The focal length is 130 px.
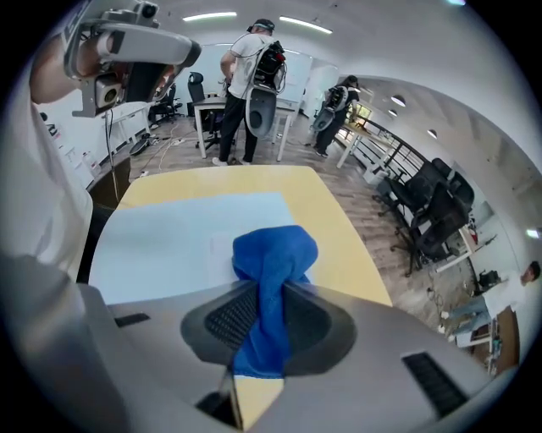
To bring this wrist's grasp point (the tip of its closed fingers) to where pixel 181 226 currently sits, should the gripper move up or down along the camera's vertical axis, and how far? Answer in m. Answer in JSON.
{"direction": "up", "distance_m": 0.040}

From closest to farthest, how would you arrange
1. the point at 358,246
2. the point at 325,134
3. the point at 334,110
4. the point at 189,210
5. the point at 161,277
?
the point at 161,277 → the point at 189,210 → the point at 358,246 → the point at 334,110 → the point at 325,134

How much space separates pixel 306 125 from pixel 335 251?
4939mm

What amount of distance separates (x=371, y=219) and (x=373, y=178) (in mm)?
1048

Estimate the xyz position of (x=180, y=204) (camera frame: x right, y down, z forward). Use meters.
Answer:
(-0.150, -0.022, 0.181)

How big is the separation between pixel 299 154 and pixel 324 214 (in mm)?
2268

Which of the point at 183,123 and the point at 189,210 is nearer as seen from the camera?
the point at 189,210

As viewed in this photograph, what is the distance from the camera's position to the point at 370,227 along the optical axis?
138.7cm

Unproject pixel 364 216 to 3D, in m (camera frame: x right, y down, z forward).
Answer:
(1.227, -0.018, 1.495)

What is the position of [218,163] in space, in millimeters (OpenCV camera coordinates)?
(-729, -728, 1574)

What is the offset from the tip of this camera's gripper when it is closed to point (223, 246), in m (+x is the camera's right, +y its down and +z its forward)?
(-0.056, -0.016, 0.046)

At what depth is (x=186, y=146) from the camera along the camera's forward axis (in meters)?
1.838

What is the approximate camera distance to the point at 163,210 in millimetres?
169

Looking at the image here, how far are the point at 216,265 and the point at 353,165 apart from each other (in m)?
3.214

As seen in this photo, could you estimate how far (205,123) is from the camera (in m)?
1.462

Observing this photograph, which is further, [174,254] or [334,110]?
[334,110]

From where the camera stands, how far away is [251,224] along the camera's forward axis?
0.584ft

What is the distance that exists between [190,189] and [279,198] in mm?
244

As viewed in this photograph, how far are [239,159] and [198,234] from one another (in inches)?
72.51

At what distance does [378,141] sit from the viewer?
1.633 metres

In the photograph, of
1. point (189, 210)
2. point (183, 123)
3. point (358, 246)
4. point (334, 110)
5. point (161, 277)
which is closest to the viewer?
point (161, 277)

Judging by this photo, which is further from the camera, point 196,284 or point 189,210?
point 189,210

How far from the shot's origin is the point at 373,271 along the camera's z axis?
0.721 ft

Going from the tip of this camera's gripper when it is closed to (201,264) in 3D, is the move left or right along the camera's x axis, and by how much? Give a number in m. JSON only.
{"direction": "left", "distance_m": 0.078}

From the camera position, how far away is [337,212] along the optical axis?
31.4 cm

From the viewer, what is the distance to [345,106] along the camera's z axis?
1.569m

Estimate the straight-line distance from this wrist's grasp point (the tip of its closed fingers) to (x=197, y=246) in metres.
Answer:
0.099
